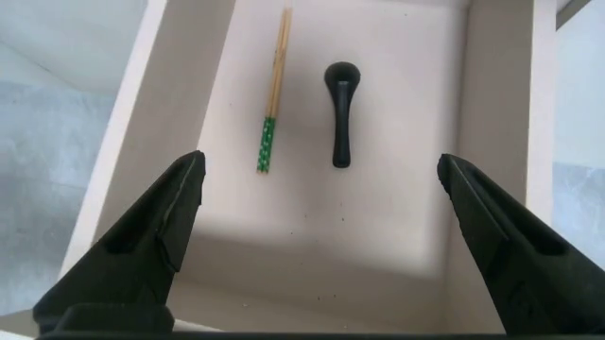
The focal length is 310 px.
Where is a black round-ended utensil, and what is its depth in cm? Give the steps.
Position in the image: (343, 76)
Opposite edges: (342, 61), (342, 167)
Apparent span = 167 − 61 = 106 px
True span ≈ 13.2 cm
Distance from the camera = focal length × true span ÷ apparent span = 310 × 13.2 ÷ 106 = 38.6 cm
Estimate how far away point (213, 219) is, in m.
0.375
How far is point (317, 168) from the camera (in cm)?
37.8
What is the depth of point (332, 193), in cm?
37.1
